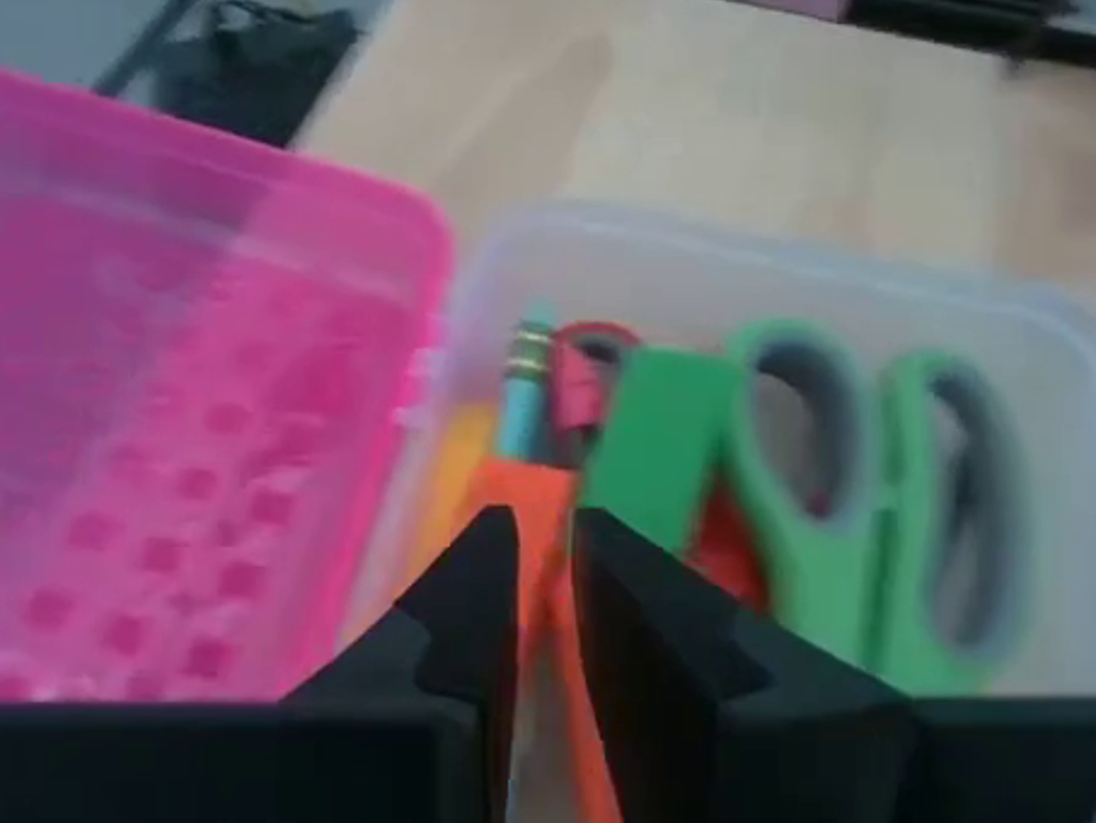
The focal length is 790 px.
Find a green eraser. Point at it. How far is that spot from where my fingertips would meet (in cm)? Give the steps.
Where the fingertips would meet: pixel (548, 545), depth: about 11.0 cm
Green eraser: pixel (659, 461), depth: about 14.3 cm
Ahead = object depth - fingertip depth = 14.3 - 11.0 = 3.3 cm
Right of the fingertips: about 2.3 cm
Down from the fingertips: about -0.9 cm
Straight-line distance = sqrt(ahead^2 + right^2 + down^2) = sqrt(3.3^2 + 2.3^2 + (-0.9)^2) = 4.1 cm
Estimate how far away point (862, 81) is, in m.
0.24
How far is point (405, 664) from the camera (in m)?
0.06
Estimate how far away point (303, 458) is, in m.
0.17
